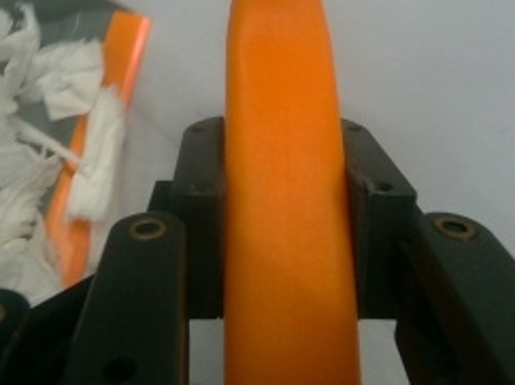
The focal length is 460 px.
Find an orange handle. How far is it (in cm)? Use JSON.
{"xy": [290, 269], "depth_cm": 7.7}
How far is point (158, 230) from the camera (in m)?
0.073
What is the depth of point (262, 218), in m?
0.081
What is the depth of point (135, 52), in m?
0.206
